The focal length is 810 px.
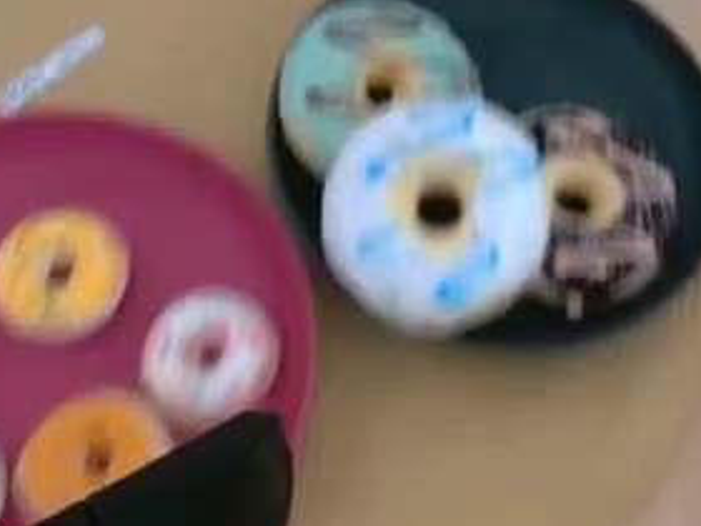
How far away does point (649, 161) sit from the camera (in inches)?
12.92

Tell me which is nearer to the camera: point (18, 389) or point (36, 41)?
point (18, 389)

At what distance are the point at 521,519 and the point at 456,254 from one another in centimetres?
10.4

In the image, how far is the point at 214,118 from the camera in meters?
0.38

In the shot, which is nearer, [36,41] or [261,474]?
[261,474]

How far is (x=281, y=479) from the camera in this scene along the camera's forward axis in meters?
0.10

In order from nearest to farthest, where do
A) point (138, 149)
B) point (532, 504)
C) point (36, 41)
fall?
point (532, 504), point (138, 149), point (36, 41)

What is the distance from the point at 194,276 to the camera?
336 millimetres

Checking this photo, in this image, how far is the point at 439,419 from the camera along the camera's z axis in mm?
312

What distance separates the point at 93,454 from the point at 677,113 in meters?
0.28

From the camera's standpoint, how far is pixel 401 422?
31.2 centimetres

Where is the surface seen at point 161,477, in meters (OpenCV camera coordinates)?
(-0.018, 0.021, 0.082)

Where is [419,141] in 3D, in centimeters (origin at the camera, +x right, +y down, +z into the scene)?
(2.7, -4.5, 30.4)

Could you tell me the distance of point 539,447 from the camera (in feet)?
1.01

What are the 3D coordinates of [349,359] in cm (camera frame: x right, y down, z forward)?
(0.1, 3.8, 32.5)

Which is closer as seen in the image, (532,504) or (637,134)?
(532,504)

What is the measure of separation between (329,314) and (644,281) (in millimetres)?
128

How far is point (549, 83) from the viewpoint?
37.8cm

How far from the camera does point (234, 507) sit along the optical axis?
0.09 meters

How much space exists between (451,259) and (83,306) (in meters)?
0.14

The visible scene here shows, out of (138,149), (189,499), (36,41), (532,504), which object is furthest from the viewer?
(36,41)

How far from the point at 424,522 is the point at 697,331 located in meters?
0.14

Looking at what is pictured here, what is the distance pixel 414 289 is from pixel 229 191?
0.10m
